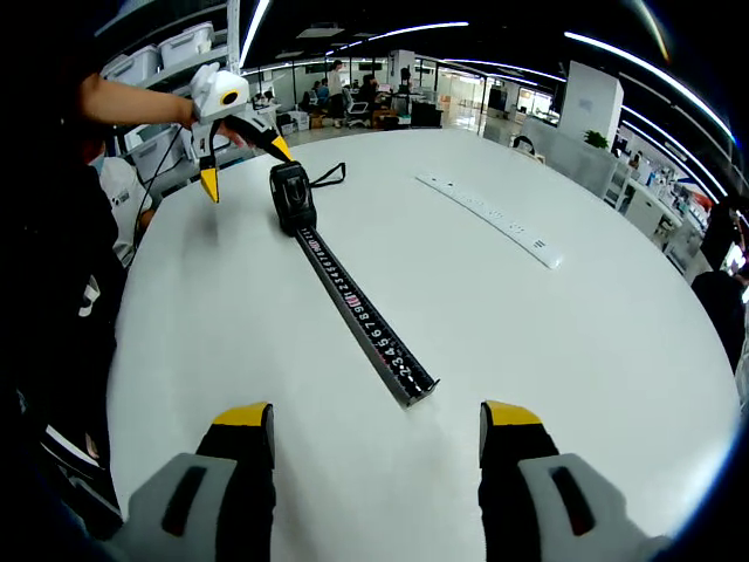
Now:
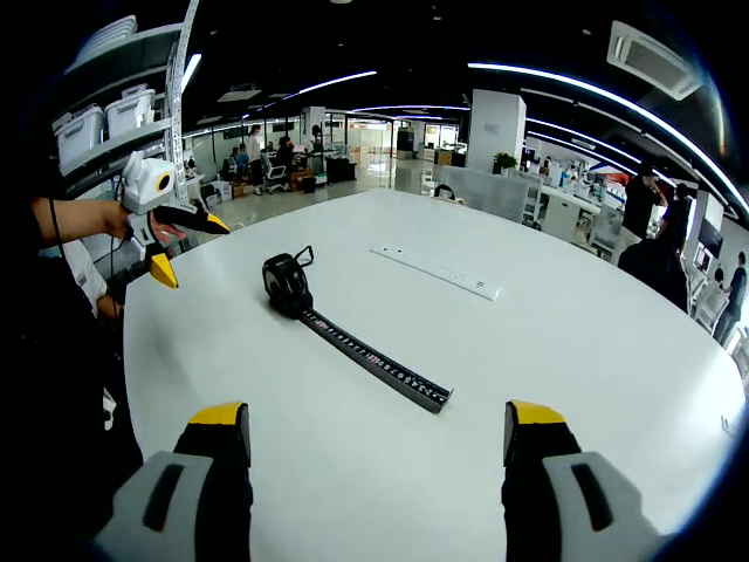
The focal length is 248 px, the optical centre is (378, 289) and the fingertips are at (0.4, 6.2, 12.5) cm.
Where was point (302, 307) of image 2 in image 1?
[301, 223]
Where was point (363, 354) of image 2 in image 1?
[343, 291]
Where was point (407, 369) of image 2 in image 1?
[390, 328]
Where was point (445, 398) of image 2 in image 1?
[426, 388]
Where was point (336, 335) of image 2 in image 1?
[324, 260]
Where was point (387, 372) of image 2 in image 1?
[362, 324]
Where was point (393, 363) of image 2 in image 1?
[375, 313]
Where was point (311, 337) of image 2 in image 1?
[298, 259]
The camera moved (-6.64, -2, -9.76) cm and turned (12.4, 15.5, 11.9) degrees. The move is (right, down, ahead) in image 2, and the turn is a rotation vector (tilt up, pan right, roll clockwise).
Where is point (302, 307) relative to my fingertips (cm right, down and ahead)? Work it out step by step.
Match in image 1: (301, 223)
Lens distortion: small
Without the rotation = (301, 223) rotated by (-12.4, -15.5, -11.9) degrees = (214, 299)
Disparity in x = 214 − 302 = -88 px
Pixels from centre = 214 − 378 = -164 px
Depth = (focal length × move right − pixels from centre × move ahead) ÷ disparity = (248 × (-6.64) − (-164) × (-9.76)) ÷ (-88) = (-1646.72 − 1600.64) ÷ (-88) = -3247.36 ÷ (-88) = 36.9 cm
Right of the camera ≈ -11.8 cm
Down from the camera ≈ 2.8 cm
Offset = (right, down, depth) − fingertips = (-11.8, 2.8, 36.9) − (0.4, 6.2, 12.5) = (-12.2, -3.4, 24.4) cm
If I closed now, would that point be between the fingertips? no
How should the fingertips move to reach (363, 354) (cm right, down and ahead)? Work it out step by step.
Match in image 1: (343, 291)
Lens distortion: small
Without the rotation = (343, 291) rotated by (-12.4, -15.5, -11.9) degrees = (275, 364)
Disparity in x = 275 − 363 = -88 px
Pixels from centre = 275 − 378 = -103 px
Depth = (focal length × move right − pixels from centre × move ahead) ÷ disparity = (248 × (-6.64) − (-103) × (-9.76)) ÷ (-88) = (-1646.72 − 1005.28) ÷ (-88) = -2652 ÷ (-88) = 30.1 cm
Right of the camera ≈ -1.9 cm
Down from the camera ≈ 8.2 cm
Offset = (right, down, depth) − fingertips = (-1.9, 8.2, 30.1) − (0.4, 6.2, 12.5) = (-2.3, 2.0, 17.6) cm
If I closed now, would that point be between the fingertips? no
